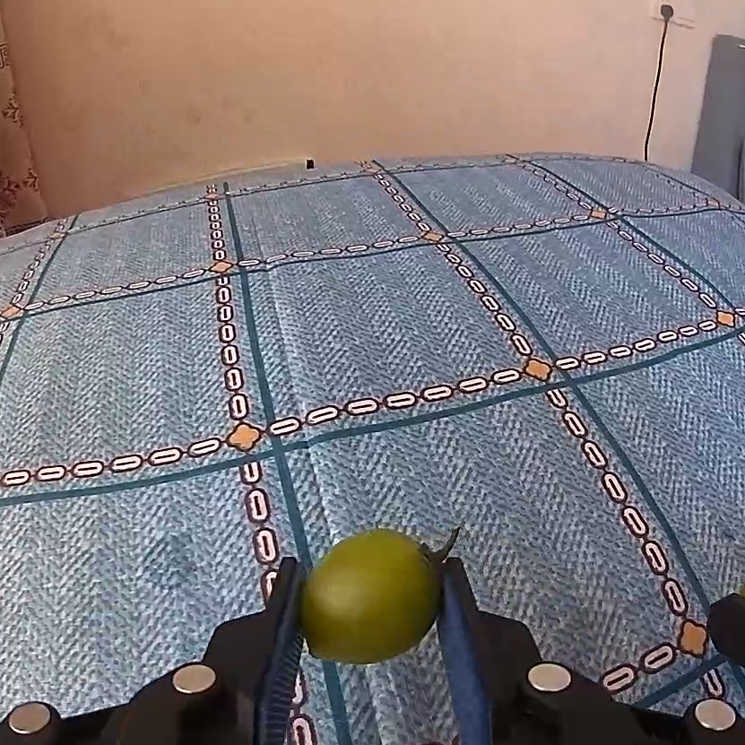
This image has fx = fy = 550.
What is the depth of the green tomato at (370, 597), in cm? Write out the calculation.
Physical size ≈ 2.8 cm
Edge pixels: (369, 663), (372, 530)
Size in pixels = √((372 - 369)² + (663 - 530)²) = 133 px
Distance = focal length × physical size / size in pixels = 550 × 2.8 / 133 = 11.6 cm
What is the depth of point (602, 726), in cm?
6.6
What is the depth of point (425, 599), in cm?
11.0
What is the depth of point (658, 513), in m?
0.18
